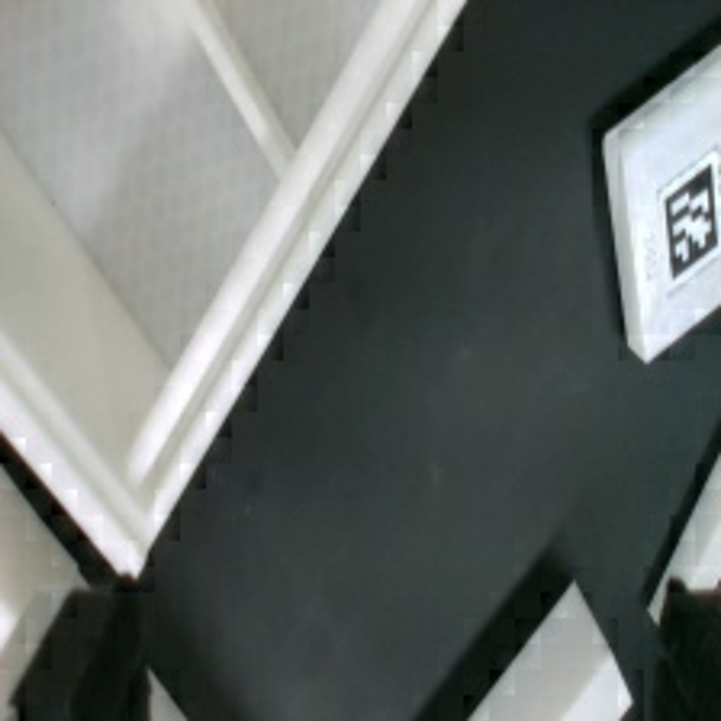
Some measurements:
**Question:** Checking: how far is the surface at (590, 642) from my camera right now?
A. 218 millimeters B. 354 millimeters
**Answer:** A. 218 millimeters

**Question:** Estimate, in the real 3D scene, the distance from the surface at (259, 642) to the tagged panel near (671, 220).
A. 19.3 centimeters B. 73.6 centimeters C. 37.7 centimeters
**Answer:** A. 19.3 centimeters

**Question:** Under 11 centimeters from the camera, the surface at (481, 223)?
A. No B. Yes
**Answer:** A. No

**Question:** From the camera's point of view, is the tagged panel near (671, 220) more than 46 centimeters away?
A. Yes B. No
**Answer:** B. No

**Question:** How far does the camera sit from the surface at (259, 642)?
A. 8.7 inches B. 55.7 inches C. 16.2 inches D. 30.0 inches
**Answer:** A. 8.7 inches

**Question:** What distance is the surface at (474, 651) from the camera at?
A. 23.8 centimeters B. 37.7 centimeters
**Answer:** A. 23.8 centimeters

